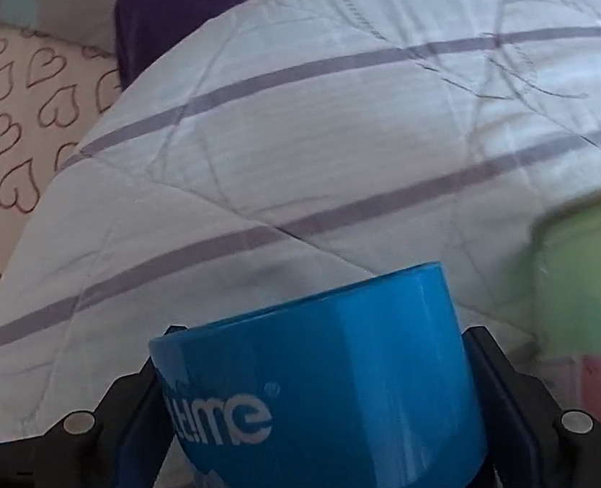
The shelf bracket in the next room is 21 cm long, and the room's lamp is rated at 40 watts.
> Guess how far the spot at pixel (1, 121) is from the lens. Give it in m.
0.630
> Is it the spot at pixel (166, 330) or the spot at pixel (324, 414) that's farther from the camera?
spot at pixel (166, 330)
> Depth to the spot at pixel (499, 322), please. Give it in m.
0.141
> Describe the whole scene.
A gripper has a shiny blue container with white lettering between its dark fingers. Behind it is a pale quilted cover with greyish-purple stripes, and a pale green object is partly in view on the right. Fabric with a heart pattern and a piece of purple fabric show at the upper left.
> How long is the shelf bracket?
21 cm
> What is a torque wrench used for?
It tightens a bolt or nut to a chosen amount of torque.
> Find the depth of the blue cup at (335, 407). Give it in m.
0.068
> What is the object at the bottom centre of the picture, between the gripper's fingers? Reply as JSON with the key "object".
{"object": "blue rounded container with white lettering"}
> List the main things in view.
Blue container, pale green object, striped quilted fabric, heart-patterned fabric, purple fabric, gripper fingers
